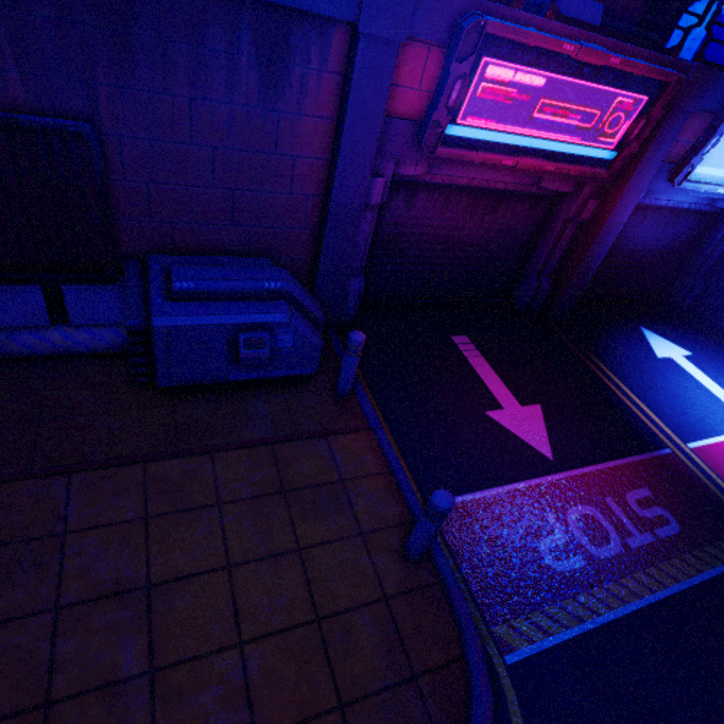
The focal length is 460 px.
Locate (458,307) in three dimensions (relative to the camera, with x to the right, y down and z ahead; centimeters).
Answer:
(203, -114, 959)

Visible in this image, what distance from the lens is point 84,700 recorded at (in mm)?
3550

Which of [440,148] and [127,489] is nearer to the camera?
[127,489]

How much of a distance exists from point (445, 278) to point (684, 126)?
15.6 feet

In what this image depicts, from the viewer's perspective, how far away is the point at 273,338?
5767 mm

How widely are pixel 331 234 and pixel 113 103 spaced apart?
9.55 ft

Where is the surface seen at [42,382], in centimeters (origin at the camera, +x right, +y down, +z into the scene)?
(-387, 25, 569)

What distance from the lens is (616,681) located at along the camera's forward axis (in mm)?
4623

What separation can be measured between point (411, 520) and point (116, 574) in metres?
2.99

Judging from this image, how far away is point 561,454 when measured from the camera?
693 cm

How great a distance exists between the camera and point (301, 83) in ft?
18.0

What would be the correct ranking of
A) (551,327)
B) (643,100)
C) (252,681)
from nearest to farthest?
1. (252,681)
2. (643,100)
3. (551,327)

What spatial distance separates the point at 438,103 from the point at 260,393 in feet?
14.2

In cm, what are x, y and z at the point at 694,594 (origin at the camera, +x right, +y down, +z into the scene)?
(408, 285, 558)

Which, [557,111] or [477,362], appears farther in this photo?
[477,362]

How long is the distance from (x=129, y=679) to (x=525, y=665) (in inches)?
142

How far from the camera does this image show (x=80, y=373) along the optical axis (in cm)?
592

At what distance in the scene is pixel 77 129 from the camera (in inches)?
183

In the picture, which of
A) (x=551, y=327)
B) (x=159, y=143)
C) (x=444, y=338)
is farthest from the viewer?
(x=551, y=327)

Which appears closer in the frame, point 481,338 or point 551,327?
point 481,338

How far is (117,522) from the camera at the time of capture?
4.61 meters

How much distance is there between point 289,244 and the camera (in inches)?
269

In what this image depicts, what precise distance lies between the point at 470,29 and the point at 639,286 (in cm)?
894
